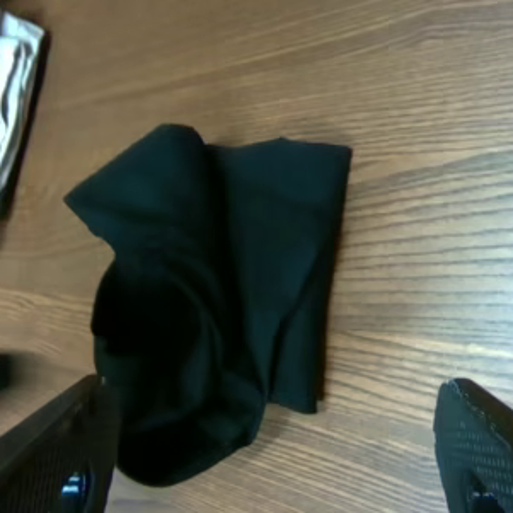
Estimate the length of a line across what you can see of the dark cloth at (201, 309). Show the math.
Real span ≈ 16.2 cm
Edges: (98, 297), (324, 325)
Apparent span = √((324 - 98)² + (325 - 297)²) = 228 px
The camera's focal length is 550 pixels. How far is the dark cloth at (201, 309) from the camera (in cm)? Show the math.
Distance = focal length · real span / apparent span = 550 · 16.2 / 228 = 39.1 cm
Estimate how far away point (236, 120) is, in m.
0.474
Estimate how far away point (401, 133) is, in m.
0.384
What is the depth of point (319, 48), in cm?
43.3
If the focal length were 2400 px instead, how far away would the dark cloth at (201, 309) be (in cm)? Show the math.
Distance = focal length · real span / apparent span = 2400 · 16.2 / 228 = 170.5 cm
